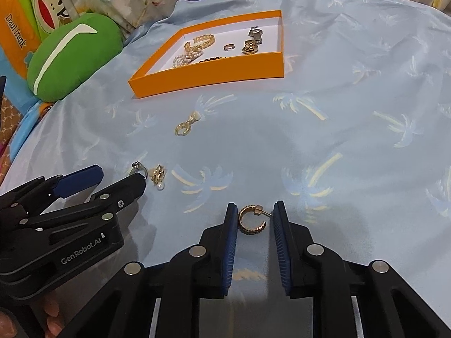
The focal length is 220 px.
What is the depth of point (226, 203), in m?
0.139
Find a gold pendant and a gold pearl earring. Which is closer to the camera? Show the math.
Gold pendant: at (184, 125), depth ≈ 20.0 cm
Gold pearl earring: at (159, 175), depth ≈ 16.3 cm
Depths: 16.3 < 20.0
Closer to the camera: gold pearl earring
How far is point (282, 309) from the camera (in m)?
0.091
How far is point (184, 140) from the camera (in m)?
0.188
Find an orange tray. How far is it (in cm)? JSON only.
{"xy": [213, 76], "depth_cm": 23.4}
